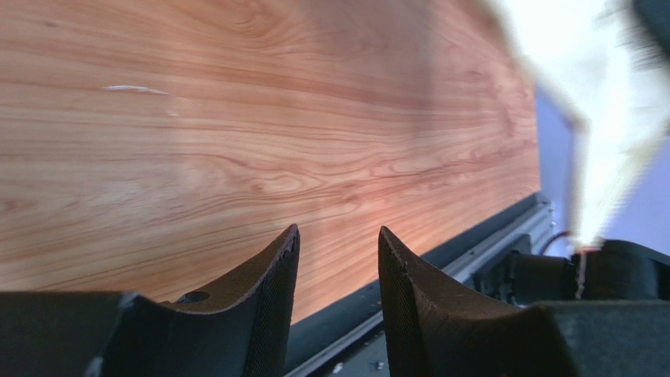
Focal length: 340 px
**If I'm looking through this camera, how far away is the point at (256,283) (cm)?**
Around 8.6 centimetres.

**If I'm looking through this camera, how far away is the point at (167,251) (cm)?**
Around 13.4 centimetres.

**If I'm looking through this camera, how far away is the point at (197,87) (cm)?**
Around 14.4 centimetres.

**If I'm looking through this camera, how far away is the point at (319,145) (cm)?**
Around 19.7 centimetres.

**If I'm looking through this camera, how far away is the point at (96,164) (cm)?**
Around 11.7 centimetres.

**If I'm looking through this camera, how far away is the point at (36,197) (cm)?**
Around 10.5 centimetres.

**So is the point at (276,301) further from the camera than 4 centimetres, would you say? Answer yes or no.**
Yes.

